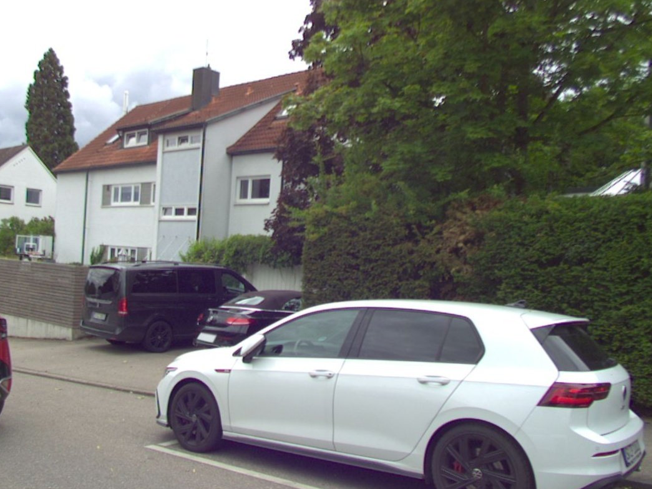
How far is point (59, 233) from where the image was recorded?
3038 cm

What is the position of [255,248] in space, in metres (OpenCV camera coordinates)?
(-1.97, 0.10, 17.11)

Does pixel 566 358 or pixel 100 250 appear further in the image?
pixel 100 250

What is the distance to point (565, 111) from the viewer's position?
984 cm

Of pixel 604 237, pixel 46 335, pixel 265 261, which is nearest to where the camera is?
pixel 46 335

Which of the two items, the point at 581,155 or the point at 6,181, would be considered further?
the point at 6,181

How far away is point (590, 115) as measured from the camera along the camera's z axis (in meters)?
9.71

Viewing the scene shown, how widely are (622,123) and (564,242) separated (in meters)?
4.74

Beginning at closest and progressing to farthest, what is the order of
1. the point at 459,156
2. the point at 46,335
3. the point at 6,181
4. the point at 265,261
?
the point at 46,335
the point at 459,156
the point at 265,261
the point at 6,181

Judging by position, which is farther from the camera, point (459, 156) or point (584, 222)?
point (459, 156)

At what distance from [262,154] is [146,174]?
6861 millimetres

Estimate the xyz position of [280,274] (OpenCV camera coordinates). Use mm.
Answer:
(-1274, 793, 17120)

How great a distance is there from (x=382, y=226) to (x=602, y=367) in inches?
209

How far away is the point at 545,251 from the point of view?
8.03m

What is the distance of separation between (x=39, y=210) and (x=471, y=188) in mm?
34829

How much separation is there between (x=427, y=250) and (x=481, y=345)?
4.47m

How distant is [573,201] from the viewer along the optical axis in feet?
27.0

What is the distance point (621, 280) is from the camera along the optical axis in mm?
7664

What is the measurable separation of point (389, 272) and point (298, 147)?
296 inches

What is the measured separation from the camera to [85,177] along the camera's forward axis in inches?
1146

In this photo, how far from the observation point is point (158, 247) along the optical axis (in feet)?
76.3

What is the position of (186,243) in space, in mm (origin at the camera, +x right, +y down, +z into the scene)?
(-5108, -45, 22301)

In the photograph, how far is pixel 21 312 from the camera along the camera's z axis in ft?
16.2
